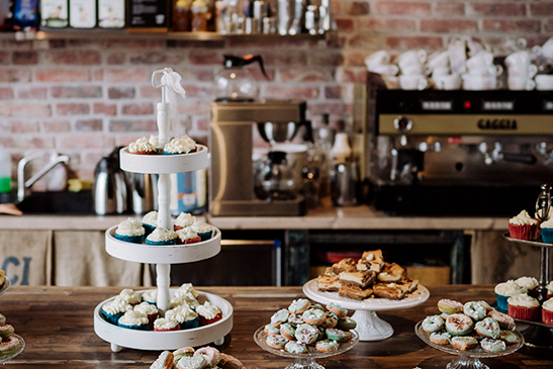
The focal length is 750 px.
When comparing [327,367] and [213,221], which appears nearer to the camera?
[327,367]

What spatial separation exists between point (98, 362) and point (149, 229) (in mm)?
360

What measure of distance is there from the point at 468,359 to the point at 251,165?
1.75 m

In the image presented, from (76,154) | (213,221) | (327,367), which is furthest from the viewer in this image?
(76,154)

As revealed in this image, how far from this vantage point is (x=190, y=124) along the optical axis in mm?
4070

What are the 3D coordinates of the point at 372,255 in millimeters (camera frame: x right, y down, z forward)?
(278, 206, 2222)

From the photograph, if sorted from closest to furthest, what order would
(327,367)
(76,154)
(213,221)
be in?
(327,367) → (213,221) → (76,154)

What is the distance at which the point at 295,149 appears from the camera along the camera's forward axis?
11.4ft

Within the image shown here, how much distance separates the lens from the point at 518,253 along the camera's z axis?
3.59 meters

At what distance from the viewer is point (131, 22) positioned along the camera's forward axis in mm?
3741

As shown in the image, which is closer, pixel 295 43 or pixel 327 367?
pixel 327 367

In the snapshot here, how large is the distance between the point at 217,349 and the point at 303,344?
27cm

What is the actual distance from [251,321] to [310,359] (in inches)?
14.2

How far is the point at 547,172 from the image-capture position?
12.1ft

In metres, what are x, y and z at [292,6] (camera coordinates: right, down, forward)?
(0.08, -0.91, 3.80)

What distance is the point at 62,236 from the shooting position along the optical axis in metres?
3.44

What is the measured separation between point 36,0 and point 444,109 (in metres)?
2.12

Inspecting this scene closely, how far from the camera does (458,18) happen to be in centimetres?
406

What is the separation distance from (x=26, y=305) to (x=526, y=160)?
2.44 m

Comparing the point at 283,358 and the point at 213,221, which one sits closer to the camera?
the point at 283,358

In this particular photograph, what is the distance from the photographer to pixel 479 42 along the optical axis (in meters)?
4.04

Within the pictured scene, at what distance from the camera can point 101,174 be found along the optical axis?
3.55 m

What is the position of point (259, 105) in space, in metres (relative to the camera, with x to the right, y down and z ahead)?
(-0.08, -0.36, 3.43)
